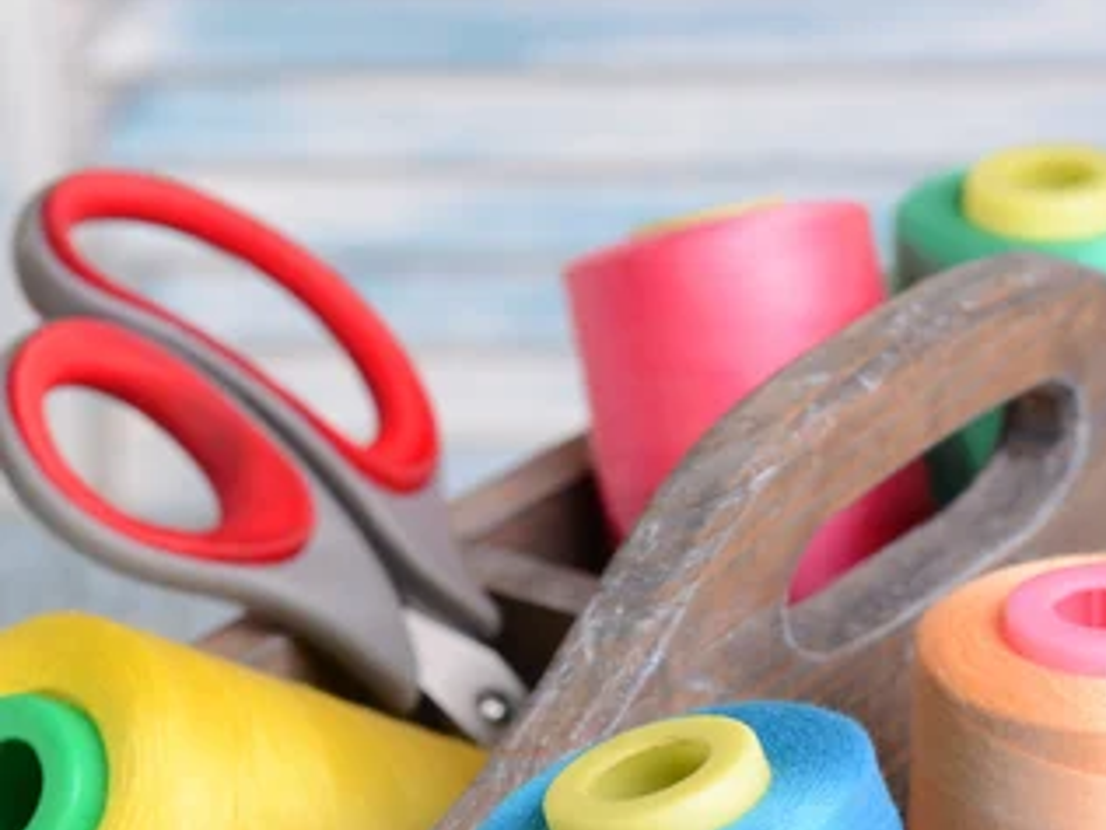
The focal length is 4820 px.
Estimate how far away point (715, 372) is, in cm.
88.0
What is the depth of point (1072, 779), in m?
0.731
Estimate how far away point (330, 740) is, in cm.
79.8
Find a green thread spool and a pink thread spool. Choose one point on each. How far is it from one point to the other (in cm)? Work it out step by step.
Green thread spool: at (1048, 225), depth ≈ 90.4 cm
Pink thread spool: at (726, 348), depth ≈ 87.8 cm
Difference in the image plane ≈ 6.6 cm
Depth difference = 90.4 - 87.8 = 2.6 cm
Distance = √(difference in the image plane² + depth difference²) = √(6.6² + 2.6²) = 7.1 cm
